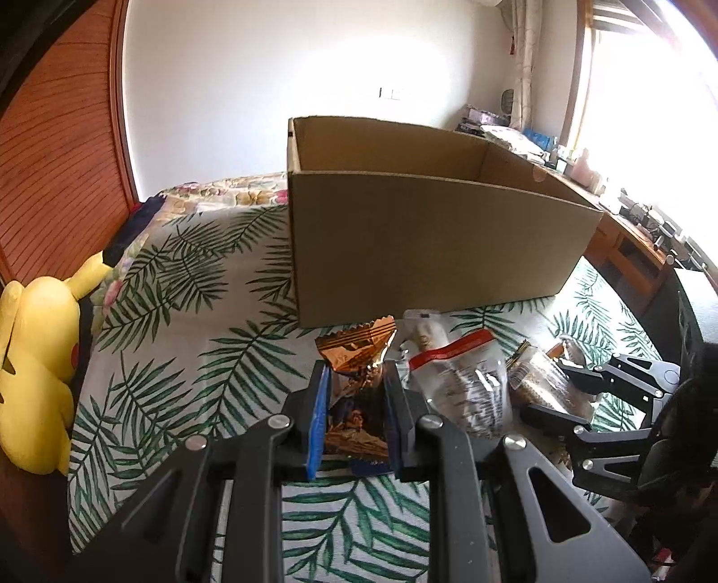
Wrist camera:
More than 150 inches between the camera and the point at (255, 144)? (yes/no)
no
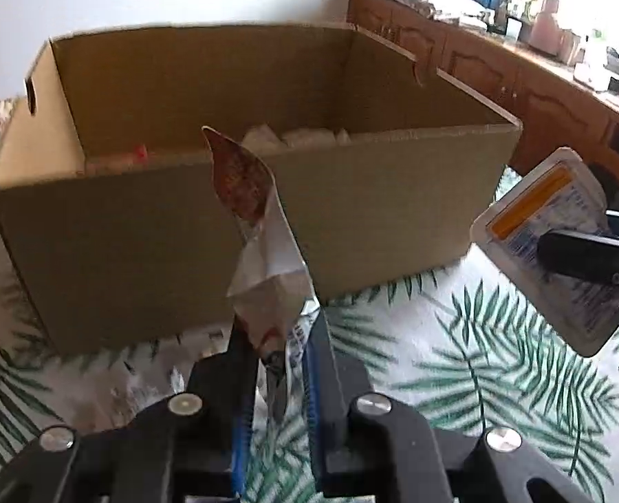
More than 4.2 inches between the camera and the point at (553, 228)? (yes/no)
yes
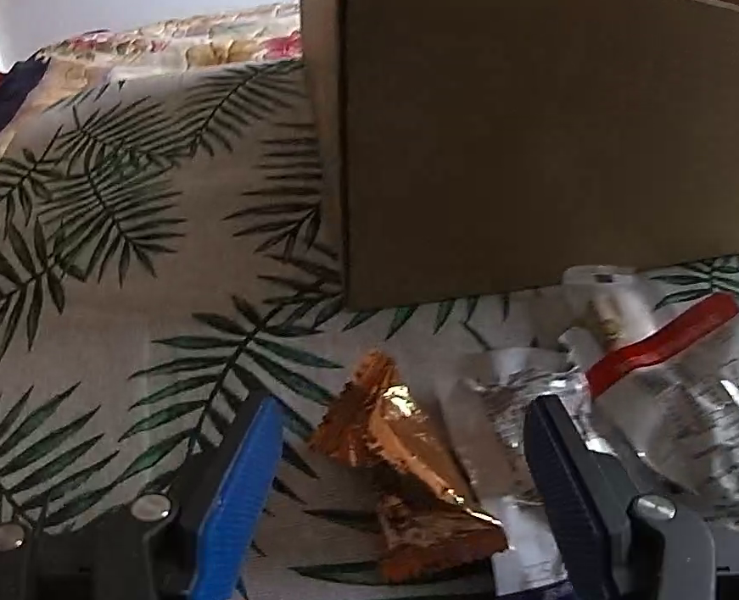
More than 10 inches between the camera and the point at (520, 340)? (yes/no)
no
